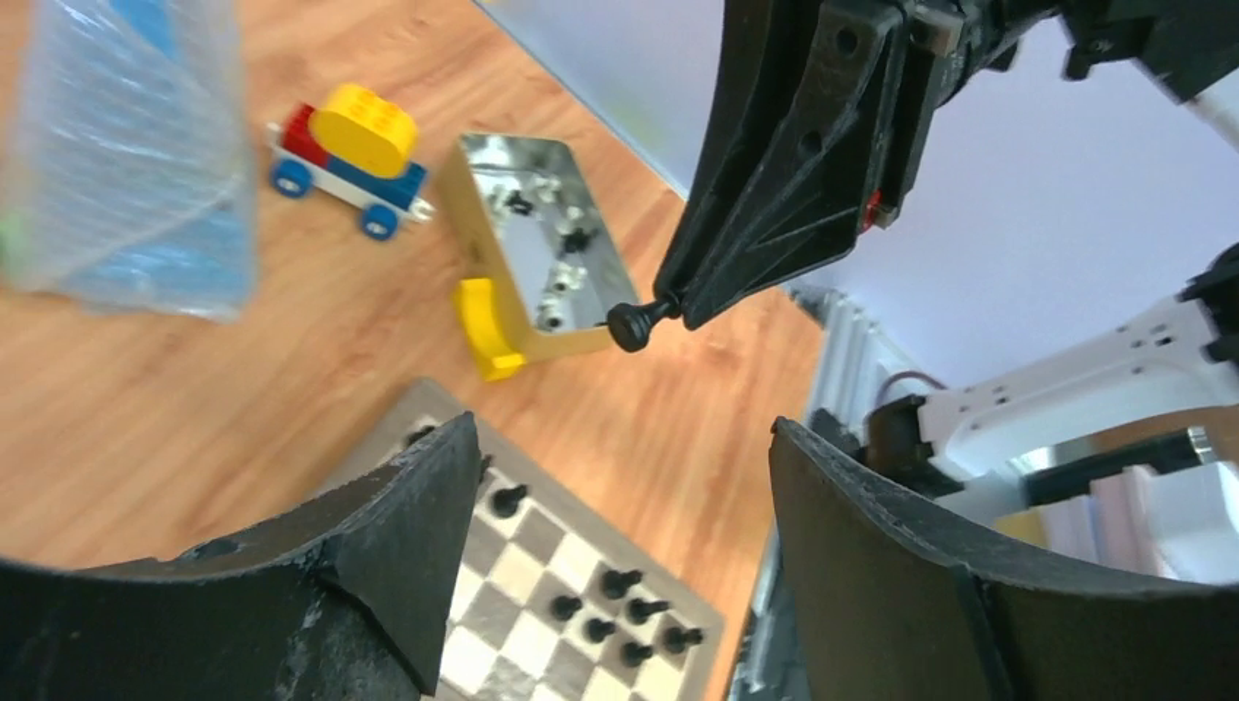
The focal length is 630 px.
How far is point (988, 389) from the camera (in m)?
0.49
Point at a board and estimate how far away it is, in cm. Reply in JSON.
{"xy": [522, 656], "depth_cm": 38.0}
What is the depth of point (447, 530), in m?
0.12
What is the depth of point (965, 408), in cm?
50.2
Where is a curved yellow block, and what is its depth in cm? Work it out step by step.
Position in the image: (497, 358)
Opposite edges: (465, 279), (507, 377)
Size in the image = √((507 − 465)² + (377 − 279)²) = 107 px
True size ≈ 8.1 cm
Depth = focal length × true size ÷ size in the image = 630 × 8.1 ÷ 107 = 47.7 cm
